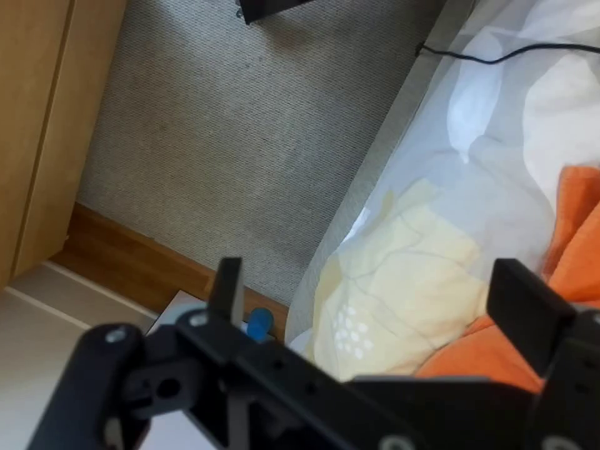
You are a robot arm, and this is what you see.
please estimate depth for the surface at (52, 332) About 1.222 m
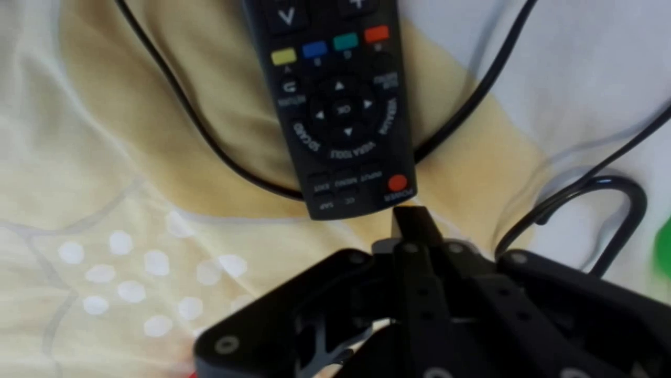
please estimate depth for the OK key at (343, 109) About 0.141 m
